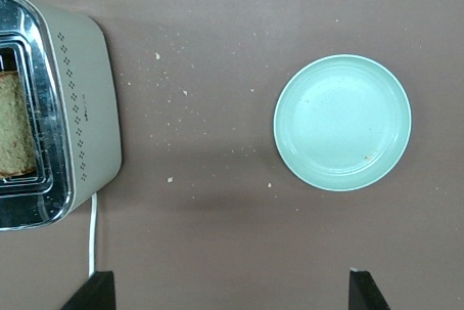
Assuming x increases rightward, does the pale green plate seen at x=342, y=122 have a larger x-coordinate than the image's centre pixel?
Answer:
yes
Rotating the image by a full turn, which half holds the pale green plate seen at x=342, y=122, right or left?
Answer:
right
